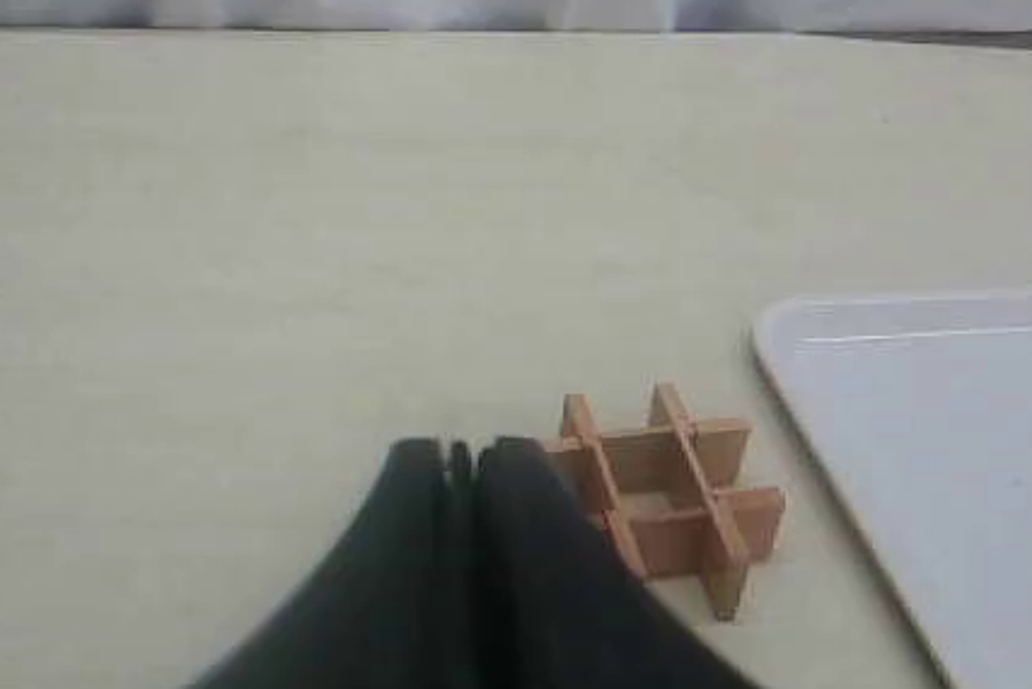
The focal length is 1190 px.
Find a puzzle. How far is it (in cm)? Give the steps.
Position in the image: (656, 487)
Edges: (562, 432), (774, 542)
Size in the image = √((774 - 562)² + (542 - 432)²) = 239 px
True size ≈ 7.2 cm
Depth = focal length · true size / size in the image = 1190 · 7.2 / 239 = 35.8 cm
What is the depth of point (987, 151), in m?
0.598
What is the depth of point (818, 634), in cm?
33.7
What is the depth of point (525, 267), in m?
0.486
